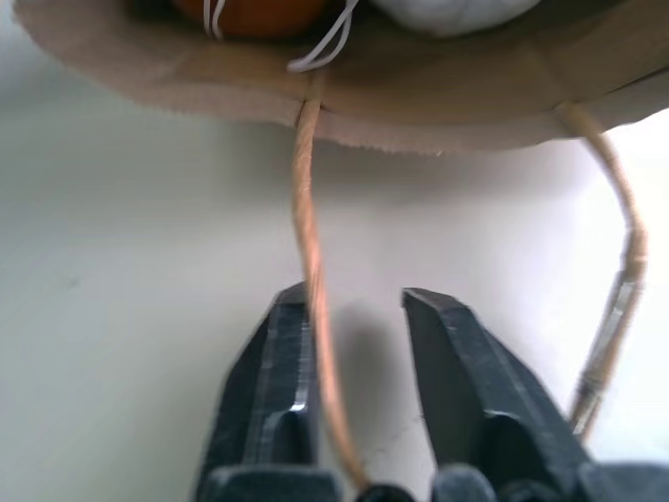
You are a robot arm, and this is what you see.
1. Which would the camera see as farther away: pixel (525,400) or pixel (503,297)?
(A) pixel (525,400)
(B) pixel (503,297)
B
2. what is distance of pixel (457,349) to the camera
(A) 7 cm
(B) 12 cm
(C) 23 cm
A
3. Estimate the true distance between pixel (457,349) and pixel (503,297).
(A) 6 cm
(B) 3 cm
A
